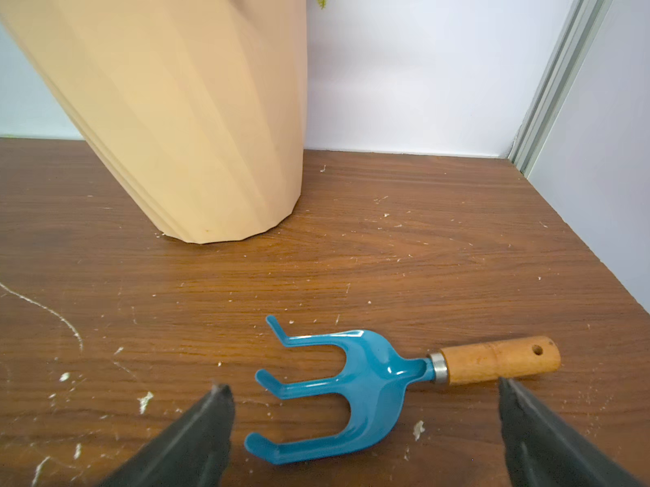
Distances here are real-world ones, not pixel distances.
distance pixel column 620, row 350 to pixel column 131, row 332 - 37.5 centimeters.
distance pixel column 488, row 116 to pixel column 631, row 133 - 18.1 centimeters.
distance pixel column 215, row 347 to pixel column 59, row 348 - 11.0 centimeters.
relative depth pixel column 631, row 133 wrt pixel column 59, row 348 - 8.6 centimeters.
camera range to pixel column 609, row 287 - 23.5 centimeters.
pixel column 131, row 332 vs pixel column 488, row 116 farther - Pixel column 488, row 116.
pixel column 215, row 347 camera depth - 20.6 centimeters.
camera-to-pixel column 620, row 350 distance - 19.0 centimeters.
